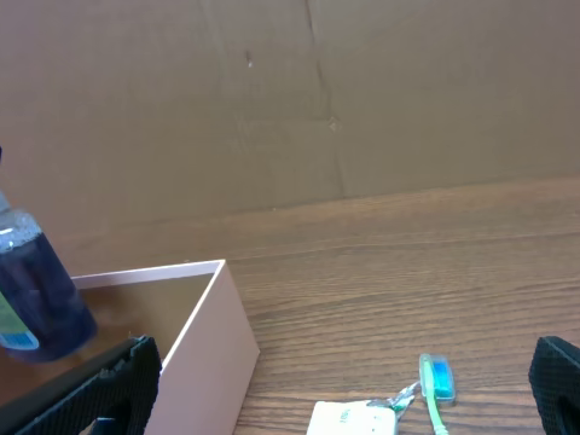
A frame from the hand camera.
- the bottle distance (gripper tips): 27.4 centimetres
